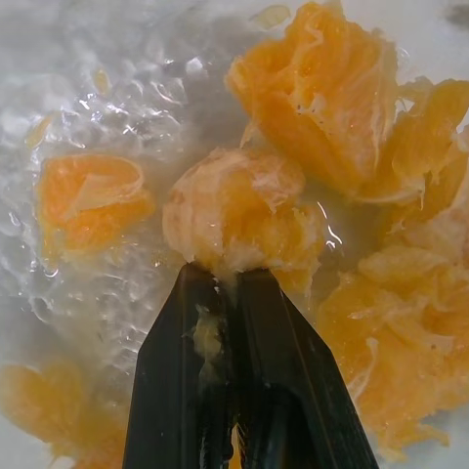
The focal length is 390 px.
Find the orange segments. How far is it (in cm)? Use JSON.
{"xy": [243, 213], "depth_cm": 8.2}
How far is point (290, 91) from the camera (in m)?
0.08
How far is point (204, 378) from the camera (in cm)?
6.5
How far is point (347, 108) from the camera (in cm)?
8.3
